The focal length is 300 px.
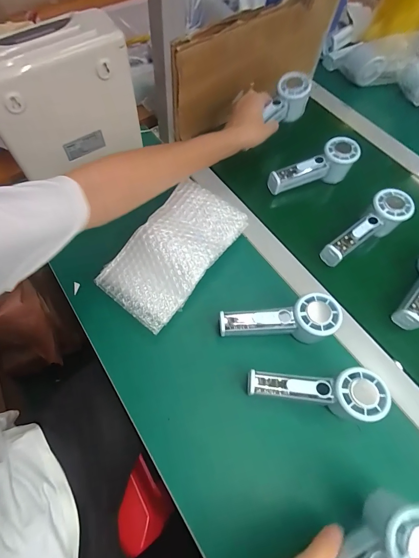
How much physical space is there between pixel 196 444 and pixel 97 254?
0.32m

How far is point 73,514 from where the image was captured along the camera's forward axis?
0.39 metres

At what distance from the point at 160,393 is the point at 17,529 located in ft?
0.74

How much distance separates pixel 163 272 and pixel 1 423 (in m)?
0.35

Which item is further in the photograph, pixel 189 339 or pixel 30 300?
pixel 30 300

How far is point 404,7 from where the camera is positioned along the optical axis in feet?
2.17

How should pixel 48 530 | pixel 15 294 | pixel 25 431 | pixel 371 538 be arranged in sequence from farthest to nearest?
pixel 15 294 > pixel 25 431 > pixel 48 530 > pixel 371 538

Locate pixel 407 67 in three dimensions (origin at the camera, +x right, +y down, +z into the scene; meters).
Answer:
(0.407, -0.442, 0.671)

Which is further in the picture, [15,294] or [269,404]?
[15,294]

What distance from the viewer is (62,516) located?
37.9 centimetres

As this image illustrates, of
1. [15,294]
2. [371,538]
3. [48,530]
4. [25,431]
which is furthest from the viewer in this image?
[15,294]

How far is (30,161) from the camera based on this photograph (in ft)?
1.27

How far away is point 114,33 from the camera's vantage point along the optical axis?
334 mm

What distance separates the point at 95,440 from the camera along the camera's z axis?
1.341ft

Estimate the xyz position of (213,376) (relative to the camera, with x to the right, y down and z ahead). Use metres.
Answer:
(0.002, 0.146, 0.447)

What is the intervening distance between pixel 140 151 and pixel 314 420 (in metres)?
0.42

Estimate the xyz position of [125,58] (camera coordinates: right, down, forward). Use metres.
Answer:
(-0.108, -0.275, 0.363)

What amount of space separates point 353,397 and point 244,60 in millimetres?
558

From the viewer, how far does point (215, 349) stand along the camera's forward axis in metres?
0.45

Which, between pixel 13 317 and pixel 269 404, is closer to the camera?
pixel 269 404

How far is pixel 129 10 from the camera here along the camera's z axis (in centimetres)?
64.7

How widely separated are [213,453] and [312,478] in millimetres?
127

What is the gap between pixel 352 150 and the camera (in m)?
0.53
